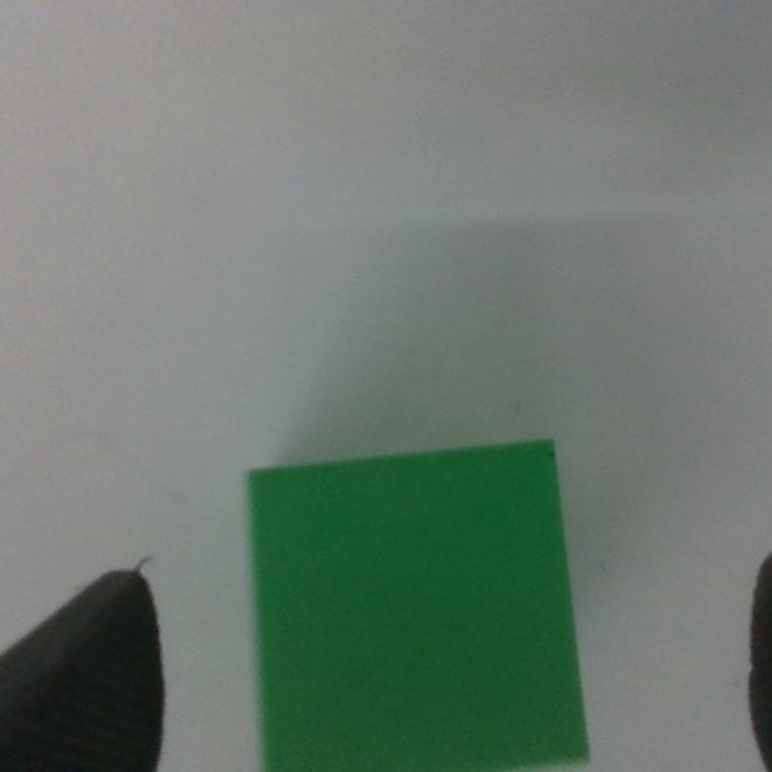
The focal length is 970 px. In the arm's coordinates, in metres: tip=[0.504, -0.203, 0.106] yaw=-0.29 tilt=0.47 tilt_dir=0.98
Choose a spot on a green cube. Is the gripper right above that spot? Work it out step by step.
Green cube: pixel (414, 618)
Spot straight below the gripper: (423, 607)
Offset right in the picture ≈ -0.001 m
Offset up in the picture ≈ -0.002 m
Picture right, in the arm's axes = (cos(yaw), sin(yaw)) = (cos(-0.29), sin(-0.29)) = (0.958, -0.286)
Picture up, in the arm's axes = (-sin(yaw), cos(yaw)) = (0.286, 0.958)
Move = offset right × picture right + offset up × picture up = -0.001 × (0.958, -0.286) + (-0.002) × (0.286, 0.958) = (-0.002, -0.002) m
New position = tip + move = (0.504, -0.203) + (-0.002, -0.002) = (0.502, -0.205) m
Length of the move = √((-0.002)² + (-0.002)²) = 0.003 m
Lined up (within 0.02 m)? 0.003 < 0.02, so yes
